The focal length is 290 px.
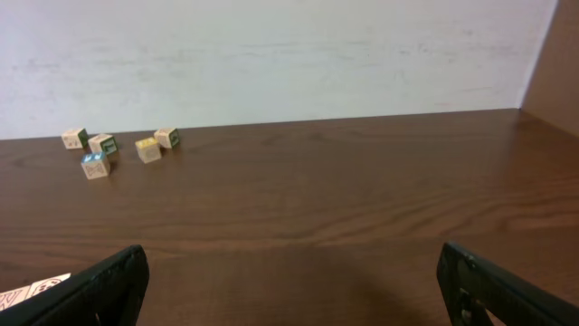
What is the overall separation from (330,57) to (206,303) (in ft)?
1.521

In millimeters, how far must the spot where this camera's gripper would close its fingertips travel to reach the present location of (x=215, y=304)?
207

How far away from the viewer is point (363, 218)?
1.167 ft

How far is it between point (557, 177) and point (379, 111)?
30.6cm

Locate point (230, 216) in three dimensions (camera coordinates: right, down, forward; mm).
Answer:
(-71, 69, 368)

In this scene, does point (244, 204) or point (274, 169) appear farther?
point (274, 169)

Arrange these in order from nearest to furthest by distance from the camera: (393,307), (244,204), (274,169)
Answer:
(393,307) → (244,204) → (274,169)

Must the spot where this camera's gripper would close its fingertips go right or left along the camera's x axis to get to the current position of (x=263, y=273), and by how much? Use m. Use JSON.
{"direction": "left", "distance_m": 0.023}

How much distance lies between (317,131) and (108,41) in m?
0.413

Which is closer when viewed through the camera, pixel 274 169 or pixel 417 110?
pixel 274 169

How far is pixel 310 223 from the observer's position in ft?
1.158

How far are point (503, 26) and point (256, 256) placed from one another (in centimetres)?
61.5

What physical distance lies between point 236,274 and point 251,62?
1.299ft

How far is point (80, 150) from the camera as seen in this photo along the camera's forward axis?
0.538 meters

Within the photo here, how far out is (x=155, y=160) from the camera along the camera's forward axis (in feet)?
1.628

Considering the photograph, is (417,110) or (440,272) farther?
(417,110)

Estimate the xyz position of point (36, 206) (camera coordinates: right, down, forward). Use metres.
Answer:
(-0.345, 0.061, 0.401)

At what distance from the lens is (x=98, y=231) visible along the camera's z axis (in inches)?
13.94

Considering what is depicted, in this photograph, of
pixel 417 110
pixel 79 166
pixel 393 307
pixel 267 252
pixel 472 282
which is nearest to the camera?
pixel 472 282

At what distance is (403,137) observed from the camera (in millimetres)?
538

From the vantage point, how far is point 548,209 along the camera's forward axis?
1.168ft

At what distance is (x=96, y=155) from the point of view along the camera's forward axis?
1.502ft

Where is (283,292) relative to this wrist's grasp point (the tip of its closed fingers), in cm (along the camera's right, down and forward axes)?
(-0.3, 8.8, 17.9)

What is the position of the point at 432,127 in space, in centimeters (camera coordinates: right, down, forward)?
(28.3, -6.7, 56.7)

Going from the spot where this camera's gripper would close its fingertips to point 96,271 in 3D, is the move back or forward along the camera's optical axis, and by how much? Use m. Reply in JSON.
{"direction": "back", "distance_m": 0.022}

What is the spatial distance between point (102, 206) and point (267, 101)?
339 millimetres

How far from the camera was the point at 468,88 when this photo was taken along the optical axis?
0.604 metres
